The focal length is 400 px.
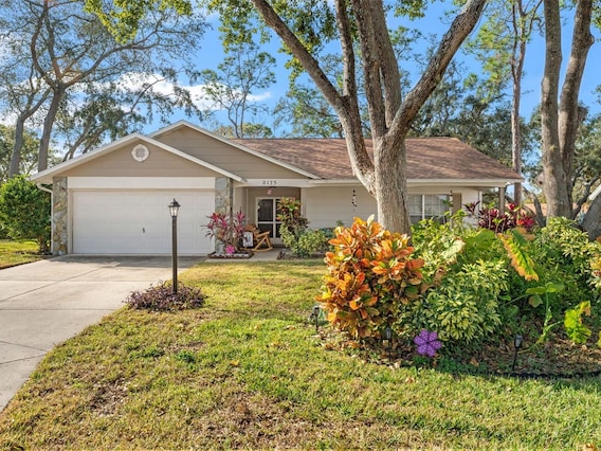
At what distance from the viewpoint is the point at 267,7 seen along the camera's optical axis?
231 inches

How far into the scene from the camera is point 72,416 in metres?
3.03

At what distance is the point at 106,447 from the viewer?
2.68 meters

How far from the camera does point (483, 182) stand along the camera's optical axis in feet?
46.3

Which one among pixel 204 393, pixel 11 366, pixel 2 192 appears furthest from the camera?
pixel 2 192

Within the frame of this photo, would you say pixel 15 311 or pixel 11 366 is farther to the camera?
pixel 15 311

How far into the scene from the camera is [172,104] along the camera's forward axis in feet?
98.8

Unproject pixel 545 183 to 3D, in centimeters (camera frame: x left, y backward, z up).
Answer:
(-415, -686, 71)

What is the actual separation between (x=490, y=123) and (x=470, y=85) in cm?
288

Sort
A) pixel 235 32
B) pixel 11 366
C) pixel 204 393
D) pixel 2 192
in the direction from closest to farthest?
1. pixel 204 393
2. pixel 11 366
3. pixel 235 32
4. pixel 2 192

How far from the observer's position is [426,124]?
27.9 meters

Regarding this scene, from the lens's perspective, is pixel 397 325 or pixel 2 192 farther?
pixel 2 192

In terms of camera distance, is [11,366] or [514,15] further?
[514,15]

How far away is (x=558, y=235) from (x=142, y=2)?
853 cm

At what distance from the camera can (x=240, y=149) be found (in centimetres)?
1444

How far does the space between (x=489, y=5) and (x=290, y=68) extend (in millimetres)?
14030

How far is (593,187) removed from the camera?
29481mm

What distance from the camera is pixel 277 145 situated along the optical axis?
17.9 metres

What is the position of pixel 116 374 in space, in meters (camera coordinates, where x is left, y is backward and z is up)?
(1.74, -3.74, -1.41)

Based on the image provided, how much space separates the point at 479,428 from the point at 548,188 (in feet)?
17.2

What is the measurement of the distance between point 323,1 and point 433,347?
23.7 ft

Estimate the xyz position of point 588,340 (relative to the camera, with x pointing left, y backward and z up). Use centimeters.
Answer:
(-332, -468, -132)

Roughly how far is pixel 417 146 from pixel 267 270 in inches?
424
